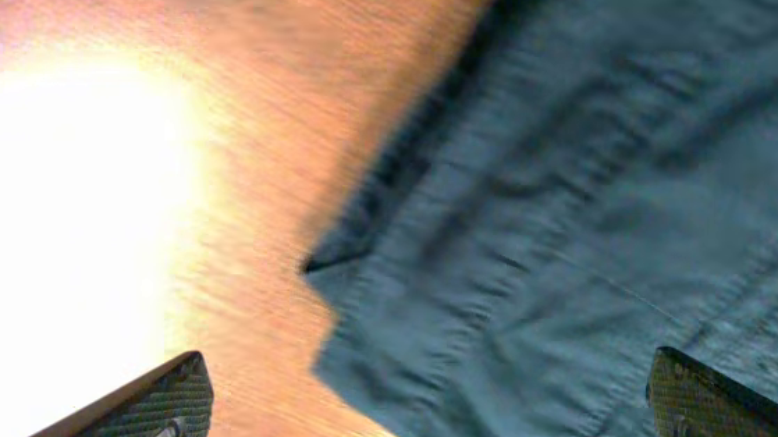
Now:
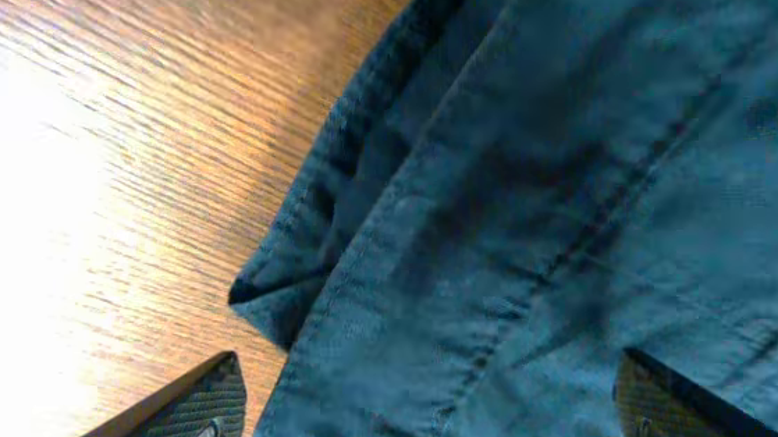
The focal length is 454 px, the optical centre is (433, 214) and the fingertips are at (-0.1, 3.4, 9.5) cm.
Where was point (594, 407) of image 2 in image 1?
[562, 373]
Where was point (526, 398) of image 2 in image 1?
[510, 359]
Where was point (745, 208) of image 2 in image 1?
[665, 223]
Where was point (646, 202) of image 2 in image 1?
[593, 215]
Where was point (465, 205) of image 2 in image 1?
[468, 210]
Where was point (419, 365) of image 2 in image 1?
[431, 323]
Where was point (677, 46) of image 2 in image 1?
[610, 113]
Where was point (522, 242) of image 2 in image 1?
[506, 238]
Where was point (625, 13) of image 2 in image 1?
[573, 89]
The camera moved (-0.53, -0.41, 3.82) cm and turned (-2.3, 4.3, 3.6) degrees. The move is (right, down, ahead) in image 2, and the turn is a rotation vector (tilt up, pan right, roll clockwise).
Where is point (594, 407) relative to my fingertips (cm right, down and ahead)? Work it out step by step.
In image 1: (562, 373)
Lens distortion: small
With the camera's turn undone = (562, 373) rotated by (2.3, -4.3, -3.6) degrees = (533, 343)
Disparity in y = 343 − 407 = -64 px
Pixels from centre = 343 − 214 = 129 px
Depth = (focal length × move down − pixels from centre × move ahead) ÷ disparity = (454 × (-0.41) − 129 × 3.82) ÷ (-64) = (-186.14 − 492.78) ÷ (-64) = -678.92 ÷ (-64) = 10.6 cm
Right of the camera = (x − centre x) × depth ÷ focal length = (594 − 433) × 10.6 ÷ 454 = 3.8 cm
Down from the camera = (y − centre y) × depth ÷ focal length = (407 − 214) × 10.6 ÷ 454 = 4.5 cm
Offset = (right, down, depth) − fingertips = (3.8, 4.5, 10.6) − (-0.1, 3.4, 9.5) = (3.9, 1.1, 1.1) cm
Would closing now pinch that exact spot? maybe
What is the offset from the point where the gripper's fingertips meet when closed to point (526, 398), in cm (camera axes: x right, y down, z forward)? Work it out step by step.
In image 1: (510, 359)
Lens distortion: small
With the camera's turn undone = (510, 359) rotated by (2.3, -4.3, -3.6) degrees = (483, 334)
Disparity in y = 334 − 398 = -64 px
Pixels from centre = 334 − 214 = 120 px
Depth = (focal length × move down − pixels from centre × move ahead) ÷ disparity = (454 × (-0.41) − 120 × 3.82) ÷ (-64) = (-186.14 − 458.4) ÷ (-64) = -644.54 ÷ (-64) = 10.1 cm
Right of the camera = (x − centre x) × depth ÷ focal length = (526 − 433) × 10.1 ÷ 454 = 2.1 cm
Down from the camera = (y − centre y) × depth ÷ focal length = (398 − 214) × 10.1 ÷ 454 = 4.1 cm
Offset = (right, down, depth) − fingertips = (2.1, 4.1, 10.1) − (-0.1, 3.4, 9.5) = (2.2, 0.7, 0.6) cm
Would closing now pinch that exact spot? maybe
